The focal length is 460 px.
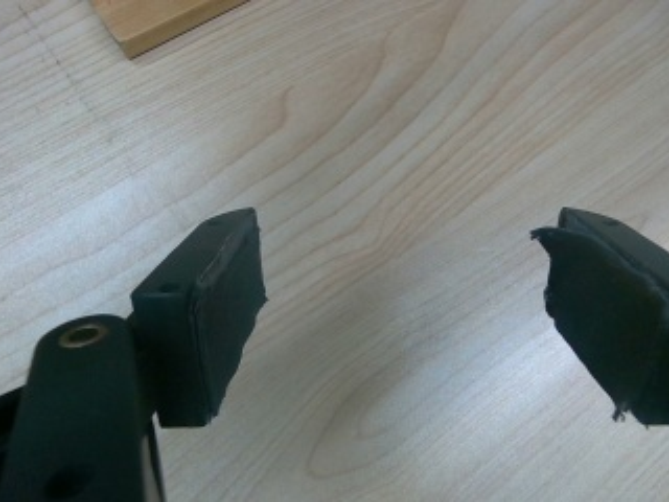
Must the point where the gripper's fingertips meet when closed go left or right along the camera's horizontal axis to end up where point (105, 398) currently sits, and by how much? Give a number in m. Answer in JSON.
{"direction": "left", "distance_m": 0.044}

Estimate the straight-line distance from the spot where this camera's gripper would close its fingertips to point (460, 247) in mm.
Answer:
84

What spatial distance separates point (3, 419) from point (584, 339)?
9.9cm

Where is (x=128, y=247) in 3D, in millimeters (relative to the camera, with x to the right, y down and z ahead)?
(-77, -1, 178)

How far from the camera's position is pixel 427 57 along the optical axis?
0.664 feet

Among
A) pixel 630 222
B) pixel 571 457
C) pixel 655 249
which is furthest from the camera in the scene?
pixel 630 222

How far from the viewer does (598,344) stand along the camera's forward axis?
0.083 meters

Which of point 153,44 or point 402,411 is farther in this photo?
point 153,44

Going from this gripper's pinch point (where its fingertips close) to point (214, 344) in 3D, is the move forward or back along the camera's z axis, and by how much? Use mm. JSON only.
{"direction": "back", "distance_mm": 27}

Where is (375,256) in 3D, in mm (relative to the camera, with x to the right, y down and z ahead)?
(17, 2, 180)

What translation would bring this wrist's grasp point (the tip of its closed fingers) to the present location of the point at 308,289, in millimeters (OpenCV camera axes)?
(-24, 19, 69)

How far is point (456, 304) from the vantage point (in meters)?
0.176

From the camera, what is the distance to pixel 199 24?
200mm

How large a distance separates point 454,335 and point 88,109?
171 mm

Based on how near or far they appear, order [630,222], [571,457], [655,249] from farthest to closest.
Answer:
[630,222], [571,457], [655,249]

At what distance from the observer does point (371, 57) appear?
0.201 m

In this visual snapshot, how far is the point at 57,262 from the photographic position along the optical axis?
176 millimetres

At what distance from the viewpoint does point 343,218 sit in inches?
7.21

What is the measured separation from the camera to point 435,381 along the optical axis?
169 millimetres

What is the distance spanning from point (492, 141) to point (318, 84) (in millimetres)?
79

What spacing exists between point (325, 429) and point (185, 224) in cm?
9.3

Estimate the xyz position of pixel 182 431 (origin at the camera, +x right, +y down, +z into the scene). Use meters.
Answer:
(-0.052, 0.063, 0.163)

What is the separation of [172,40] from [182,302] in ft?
0.544

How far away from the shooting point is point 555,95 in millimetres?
200

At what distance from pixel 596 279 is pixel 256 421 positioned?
0.126 metres

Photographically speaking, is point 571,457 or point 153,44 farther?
point 153,44

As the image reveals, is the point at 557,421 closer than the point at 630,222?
Yes
